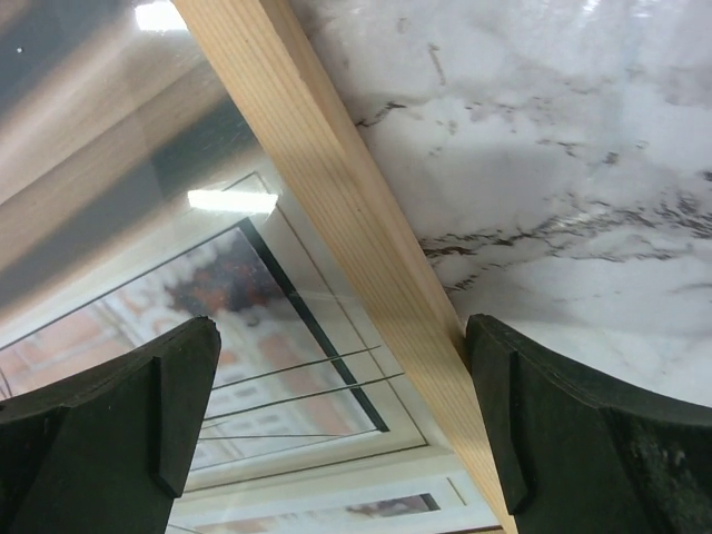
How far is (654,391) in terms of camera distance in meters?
0.159

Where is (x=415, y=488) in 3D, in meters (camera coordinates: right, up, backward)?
(0.027, -0.105, -0.207)

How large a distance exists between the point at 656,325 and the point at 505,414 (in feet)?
0.243

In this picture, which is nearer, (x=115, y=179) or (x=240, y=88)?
(x=240, y=88)

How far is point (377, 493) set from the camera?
21.4cm

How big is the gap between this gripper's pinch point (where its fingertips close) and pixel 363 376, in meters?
0.041

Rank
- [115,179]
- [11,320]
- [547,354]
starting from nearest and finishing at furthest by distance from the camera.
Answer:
[547,354], [115,179], [11,320]

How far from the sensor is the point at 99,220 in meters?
0.167

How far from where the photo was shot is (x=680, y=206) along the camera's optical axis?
0.127m

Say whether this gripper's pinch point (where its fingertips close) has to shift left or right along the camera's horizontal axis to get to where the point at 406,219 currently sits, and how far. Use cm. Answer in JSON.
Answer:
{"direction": "right", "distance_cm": 2.2}

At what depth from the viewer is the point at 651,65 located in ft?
0.365

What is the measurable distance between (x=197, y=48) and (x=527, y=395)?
0.432 feet

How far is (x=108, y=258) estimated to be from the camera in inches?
6.89

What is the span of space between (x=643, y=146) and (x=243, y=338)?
0.513ft

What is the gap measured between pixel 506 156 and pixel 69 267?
6.94 inches

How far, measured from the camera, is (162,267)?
0.566 ft

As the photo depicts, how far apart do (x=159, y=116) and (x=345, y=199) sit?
0.233 feet

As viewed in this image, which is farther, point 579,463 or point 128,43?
point 128,43

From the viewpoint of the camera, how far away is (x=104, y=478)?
0.083m

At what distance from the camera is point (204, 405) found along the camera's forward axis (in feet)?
0.442

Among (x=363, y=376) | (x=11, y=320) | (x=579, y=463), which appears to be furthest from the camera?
(x=11, y=320)

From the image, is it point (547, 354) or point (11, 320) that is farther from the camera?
point (11, 320)

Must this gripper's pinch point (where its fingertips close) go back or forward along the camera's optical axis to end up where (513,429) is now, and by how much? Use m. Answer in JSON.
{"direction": "back", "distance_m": 0.042}

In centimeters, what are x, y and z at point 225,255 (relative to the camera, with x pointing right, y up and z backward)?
(-5.0, 0.5, -16.4)

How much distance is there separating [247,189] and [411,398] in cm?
10.6

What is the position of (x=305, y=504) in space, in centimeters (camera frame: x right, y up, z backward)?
(-2.8, -12.5, -23.0)

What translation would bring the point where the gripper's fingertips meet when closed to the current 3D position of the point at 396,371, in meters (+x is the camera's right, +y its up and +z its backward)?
(0.021, -0.021, -0.027)
